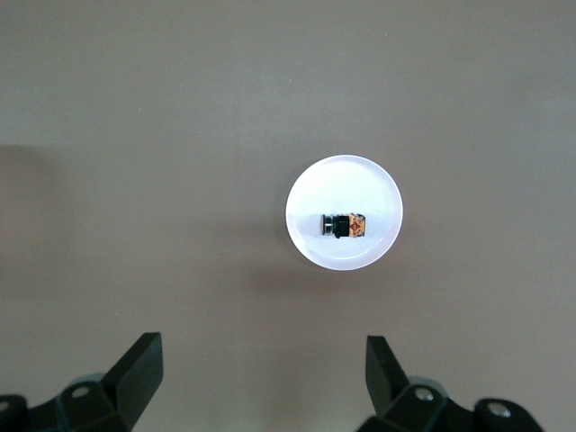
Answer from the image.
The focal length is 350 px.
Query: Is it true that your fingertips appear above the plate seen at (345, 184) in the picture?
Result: no
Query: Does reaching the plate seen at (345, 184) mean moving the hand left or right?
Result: right
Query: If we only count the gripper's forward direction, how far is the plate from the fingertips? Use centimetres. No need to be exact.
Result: 40
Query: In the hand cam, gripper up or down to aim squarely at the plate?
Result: up
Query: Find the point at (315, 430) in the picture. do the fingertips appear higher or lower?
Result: higher
